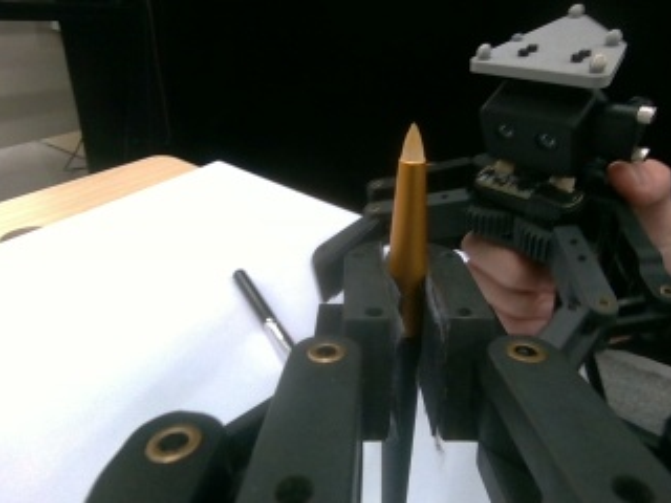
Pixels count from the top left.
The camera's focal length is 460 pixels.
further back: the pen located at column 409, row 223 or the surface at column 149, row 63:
The surface at column 149, row 63.
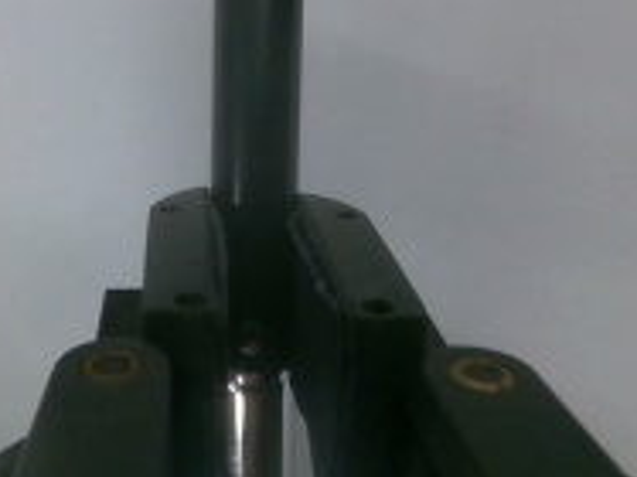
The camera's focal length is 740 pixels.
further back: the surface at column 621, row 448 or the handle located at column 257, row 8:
The surface at column 621, row 448.
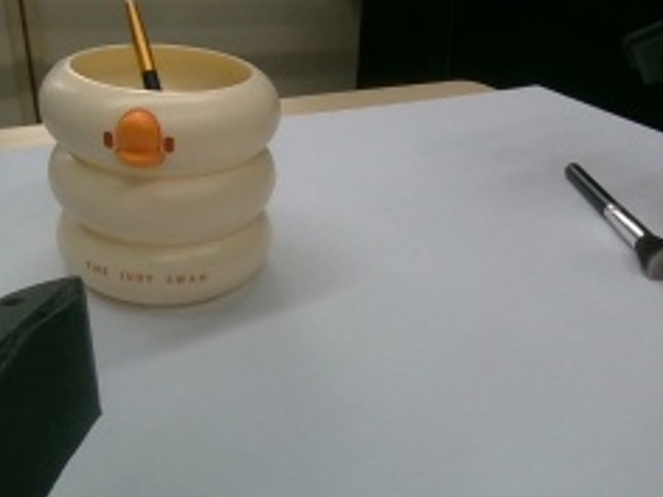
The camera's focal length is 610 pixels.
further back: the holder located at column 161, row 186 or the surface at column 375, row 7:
The surface at column 375, row 7.
